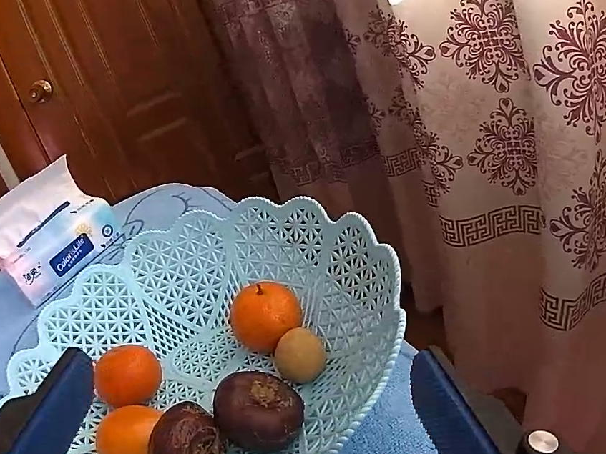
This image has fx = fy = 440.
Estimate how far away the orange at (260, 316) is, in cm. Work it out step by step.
Actual size ≈ 3.9 cm
Edge pixels: (237, 339), (289, 289)
Apparent size = sqrt((289 - 237)^2 + (339 - 289)^2) = 72 px
Distance = focal length * actual size / apparent size = 440 * 3.9 / 72 = 23.8 cm
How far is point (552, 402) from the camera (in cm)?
48.6
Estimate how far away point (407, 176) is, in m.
0.90
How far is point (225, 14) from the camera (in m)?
0.95
